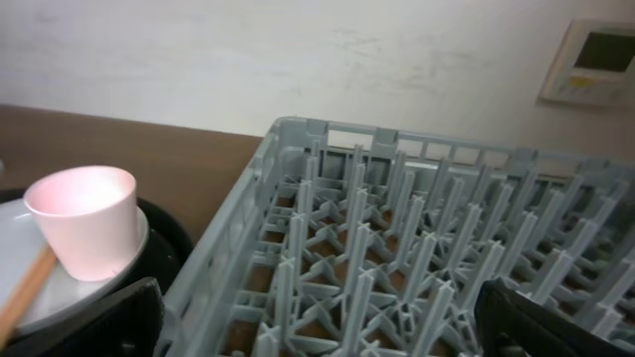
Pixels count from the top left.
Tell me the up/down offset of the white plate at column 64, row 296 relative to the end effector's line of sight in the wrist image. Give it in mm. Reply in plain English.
Shift 134 mm down to line up.
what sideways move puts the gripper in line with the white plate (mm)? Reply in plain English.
Just about 215 mm left.
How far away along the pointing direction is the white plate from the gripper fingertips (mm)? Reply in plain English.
Something like 133 mm.
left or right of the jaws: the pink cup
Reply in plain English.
Left for the pink cup.
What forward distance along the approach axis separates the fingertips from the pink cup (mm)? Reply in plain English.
Still 181 mm.
